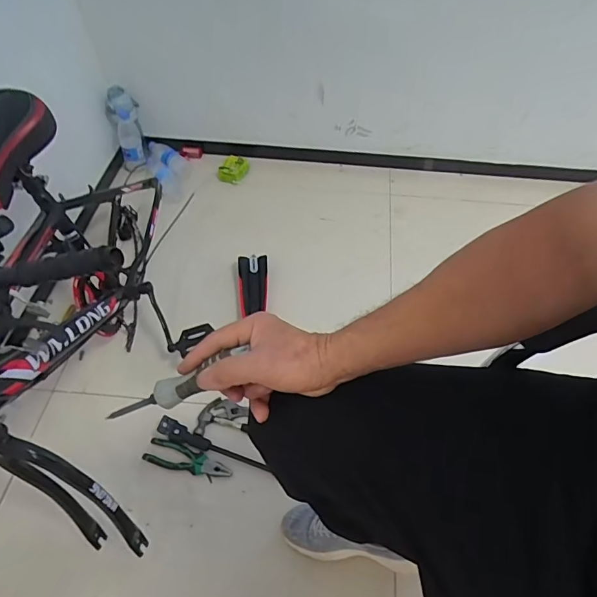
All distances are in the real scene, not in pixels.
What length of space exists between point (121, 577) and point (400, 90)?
1.246 m

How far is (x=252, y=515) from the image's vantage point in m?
0.878

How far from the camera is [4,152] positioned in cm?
77.3

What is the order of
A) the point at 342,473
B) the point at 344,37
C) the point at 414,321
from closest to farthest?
the point at 414,321 → the point at 342,473 → the point at 344,37

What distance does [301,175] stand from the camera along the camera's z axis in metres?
1.446

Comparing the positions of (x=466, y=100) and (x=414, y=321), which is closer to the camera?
(x=414, y=321)

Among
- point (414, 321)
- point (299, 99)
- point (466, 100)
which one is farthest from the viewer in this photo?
point (299, 99)

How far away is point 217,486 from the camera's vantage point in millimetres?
890

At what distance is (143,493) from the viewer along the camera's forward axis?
885 mm

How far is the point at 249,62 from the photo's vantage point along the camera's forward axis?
128.9cm

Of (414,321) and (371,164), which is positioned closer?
(414,321)

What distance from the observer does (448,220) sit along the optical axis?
4.457 feet

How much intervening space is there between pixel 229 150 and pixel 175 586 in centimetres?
120.3

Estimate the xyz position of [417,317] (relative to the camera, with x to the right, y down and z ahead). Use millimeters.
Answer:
(100, 17, 364)

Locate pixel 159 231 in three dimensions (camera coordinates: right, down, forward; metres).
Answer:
(-0.439, -0.209, 1.436)

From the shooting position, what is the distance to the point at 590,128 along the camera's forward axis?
1.184 metres

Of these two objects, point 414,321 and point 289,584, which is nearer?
point 414,321

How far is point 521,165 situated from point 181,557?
55.58 inches

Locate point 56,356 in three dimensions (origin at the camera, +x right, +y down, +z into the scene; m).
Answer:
(-0.395, 0.097, 0.740)

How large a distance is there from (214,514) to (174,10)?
1.244 metres

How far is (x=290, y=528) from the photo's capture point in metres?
0.811

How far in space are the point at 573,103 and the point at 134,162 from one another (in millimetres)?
1245
